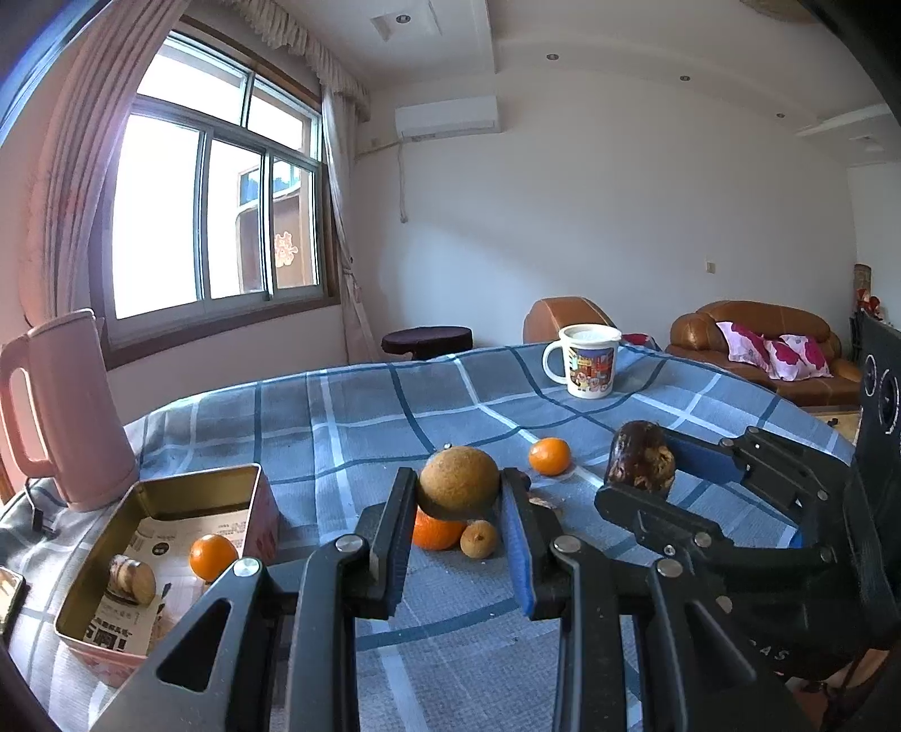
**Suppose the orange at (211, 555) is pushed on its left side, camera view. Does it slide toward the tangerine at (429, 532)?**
Yes.

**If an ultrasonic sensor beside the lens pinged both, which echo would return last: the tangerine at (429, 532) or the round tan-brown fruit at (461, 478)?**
The tangerine.

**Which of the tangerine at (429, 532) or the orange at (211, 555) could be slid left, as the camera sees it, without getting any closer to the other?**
The orange.

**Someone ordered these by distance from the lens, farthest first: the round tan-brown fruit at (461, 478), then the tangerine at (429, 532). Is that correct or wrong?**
Wrong.

